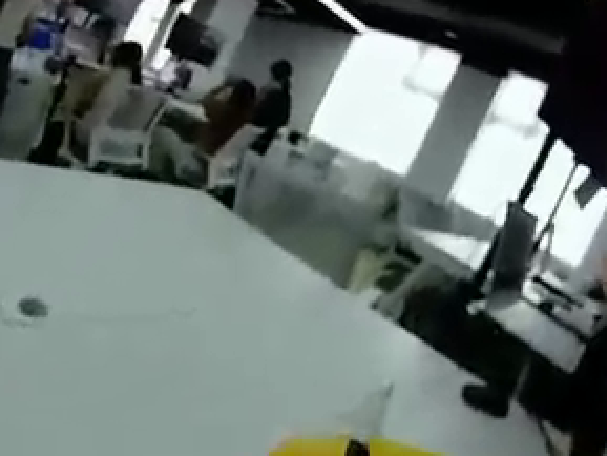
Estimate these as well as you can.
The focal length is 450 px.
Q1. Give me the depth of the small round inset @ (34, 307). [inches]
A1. 18.6

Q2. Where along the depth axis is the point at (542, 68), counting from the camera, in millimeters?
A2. 4104

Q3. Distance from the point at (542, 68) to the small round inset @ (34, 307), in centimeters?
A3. 499.8

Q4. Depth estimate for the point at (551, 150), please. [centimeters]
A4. 96.1

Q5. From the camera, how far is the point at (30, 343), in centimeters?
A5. 41.2

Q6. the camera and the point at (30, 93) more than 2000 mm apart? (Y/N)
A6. Y.

